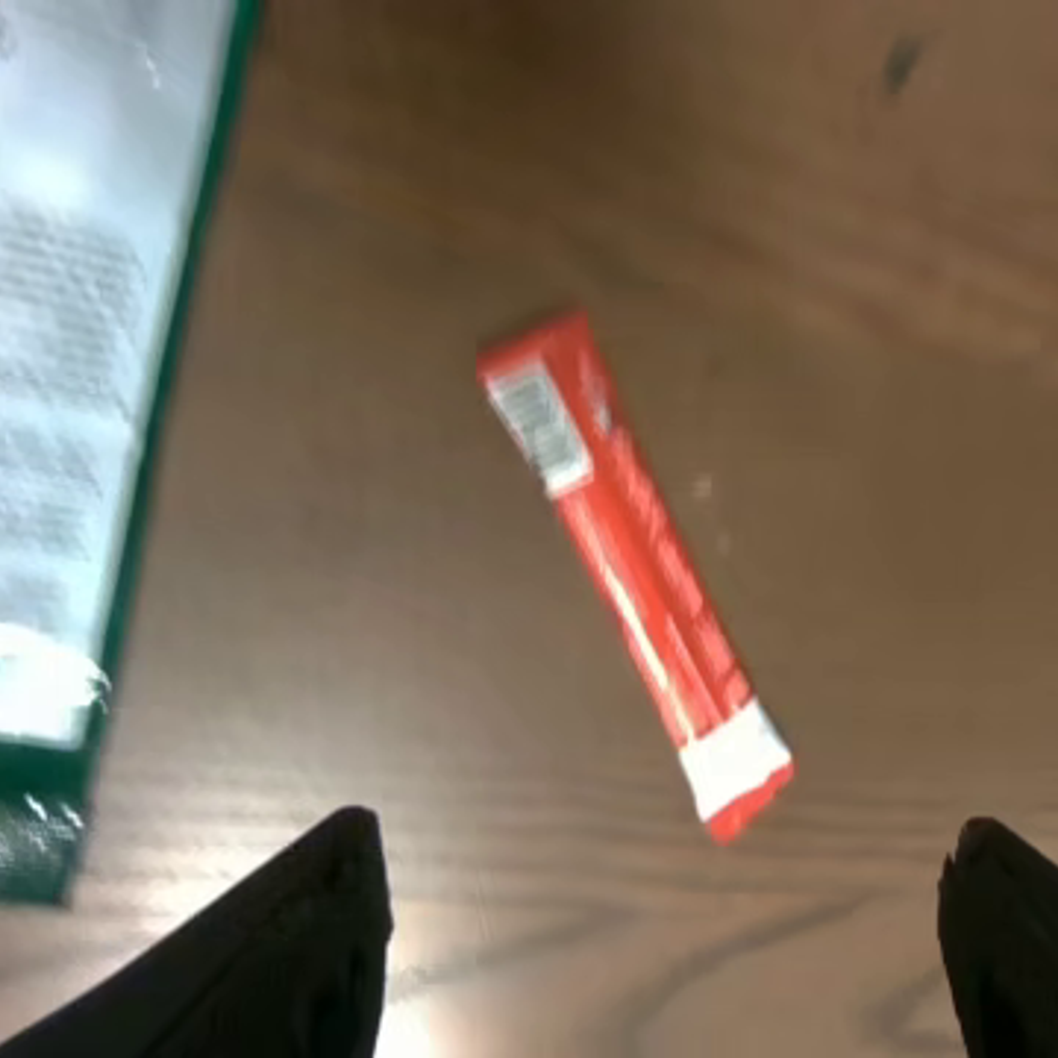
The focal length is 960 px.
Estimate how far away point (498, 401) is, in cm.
25.4
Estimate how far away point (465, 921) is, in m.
0.267
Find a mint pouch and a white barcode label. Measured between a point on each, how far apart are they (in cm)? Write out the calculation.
Mint pouch: at (27, 116), depth ~ 20.5 cm
White barcode label: at (524, 395), depth ~ 25.4 cm
Gap in the image plane ~ 11.4 cm
Depth gap = 25.4 - 20.5 = 4.9 cm
Total distance = sqrt(gap in the image plane**2 + depth gap**2) = sqrt(11.4**2 + 4.9**2) = 12.4 cm
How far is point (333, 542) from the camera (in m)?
0.246
